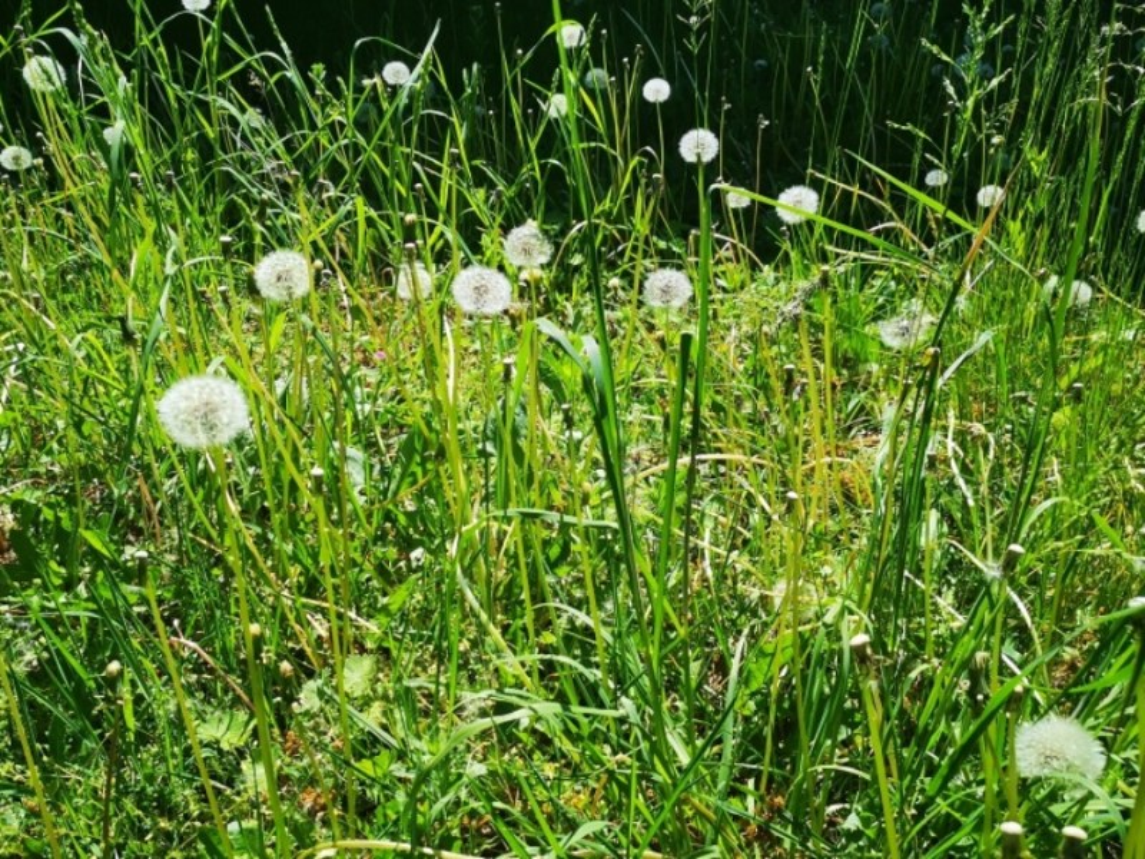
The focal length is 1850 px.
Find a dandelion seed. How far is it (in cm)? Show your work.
Location: (203, 411)
Edges: (158, 414), (248, 410)
Apparent span = √((248 − 158)² + (414 − 410)²) = 90 px
True span ≈ 4.5 cm
Distance from the camera = focal length × true span ÷ apparent span = 1850 × 4.5 ÷ 90 = 92.5 cm
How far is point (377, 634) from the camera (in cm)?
112.0
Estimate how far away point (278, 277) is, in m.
1.078
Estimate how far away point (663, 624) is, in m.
1.070
